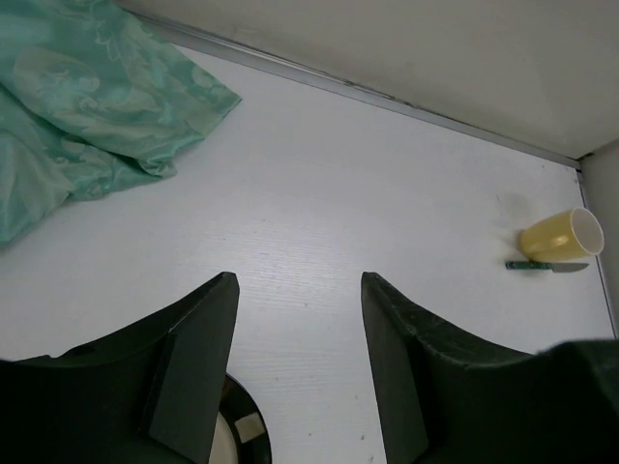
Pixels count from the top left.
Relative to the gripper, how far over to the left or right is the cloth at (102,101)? Left by 224mm.
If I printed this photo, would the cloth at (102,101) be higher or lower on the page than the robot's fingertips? Higher.
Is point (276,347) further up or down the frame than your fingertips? Down.
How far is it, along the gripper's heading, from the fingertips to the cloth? 295mm.
